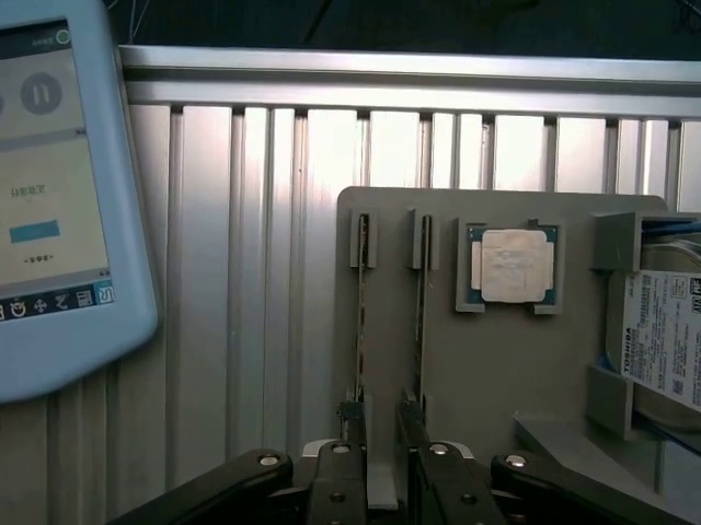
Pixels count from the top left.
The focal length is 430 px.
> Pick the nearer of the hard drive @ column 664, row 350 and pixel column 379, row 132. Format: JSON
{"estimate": "hard drive @ column 664, row 350"}
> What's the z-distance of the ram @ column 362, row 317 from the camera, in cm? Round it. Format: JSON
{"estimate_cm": 26}
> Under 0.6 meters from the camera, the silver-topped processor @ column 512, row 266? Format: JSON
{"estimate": true}
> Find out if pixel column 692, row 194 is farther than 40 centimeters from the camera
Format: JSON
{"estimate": false}
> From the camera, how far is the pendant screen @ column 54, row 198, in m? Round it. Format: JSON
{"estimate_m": 0.25}
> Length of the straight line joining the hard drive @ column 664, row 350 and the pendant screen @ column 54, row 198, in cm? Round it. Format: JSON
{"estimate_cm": 34}
